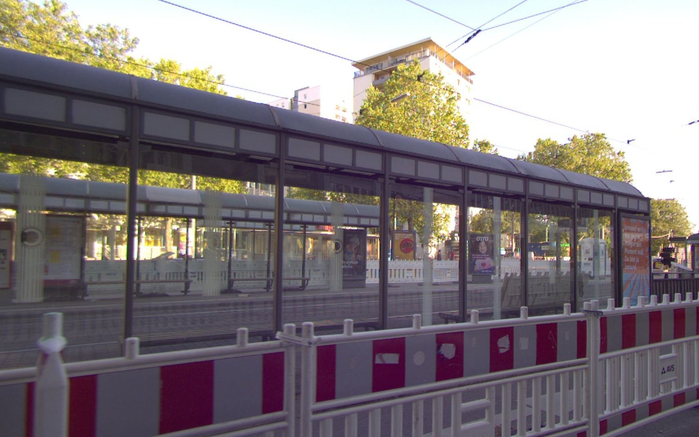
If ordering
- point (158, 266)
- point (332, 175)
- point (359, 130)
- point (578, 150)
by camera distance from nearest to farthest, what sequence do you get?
1. point (359, 130)
2. point (332, 175)
3. point (158, 266)
4. point (578, 150)

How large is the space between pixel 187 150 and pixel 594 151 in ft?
211

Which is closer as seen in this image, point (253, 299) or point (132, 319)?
point (132, 319)

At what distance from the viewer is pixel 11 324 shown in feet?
29.1

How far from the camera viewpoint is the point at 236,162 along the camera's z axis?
6242mm

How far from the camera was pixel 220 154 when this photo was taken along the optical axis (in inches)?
242

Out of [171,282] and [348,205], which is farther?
[348,205]

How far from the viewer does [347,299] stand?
13584 millimetres

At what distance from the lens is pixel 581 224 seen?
22.9 meters

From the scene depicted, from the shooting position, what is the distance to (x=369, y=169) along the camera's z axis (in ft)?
18.3

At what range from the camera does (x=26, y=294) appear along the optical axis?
368 centimetres

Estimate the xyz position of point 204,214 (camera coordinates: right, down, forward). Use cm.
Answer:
(-140, -3, 445)

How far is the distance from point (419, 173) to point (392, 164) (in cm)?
46

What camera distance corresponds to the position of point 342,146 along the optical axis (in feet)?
17.2

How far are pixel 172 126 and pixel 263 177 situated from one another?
86.1 inches

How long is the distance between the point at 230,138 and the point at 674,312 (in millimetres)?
4355

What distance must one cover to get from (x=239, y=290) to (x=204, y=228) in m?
9.86

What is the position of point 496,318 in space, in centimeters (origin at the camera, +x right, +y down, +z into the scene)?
(220, 144, 643)

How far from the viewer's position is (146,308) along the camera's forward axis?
11.1 metres

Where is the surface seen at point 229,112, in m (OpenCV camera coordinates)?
(-1.22, -1.05, 4.73)

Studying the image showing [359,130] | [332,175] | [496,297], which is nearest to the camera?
[359,130]

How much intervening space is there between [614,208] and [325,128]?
7.64 meters

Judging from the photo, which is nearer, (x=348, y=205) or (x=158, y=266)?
(x=158, y=266)
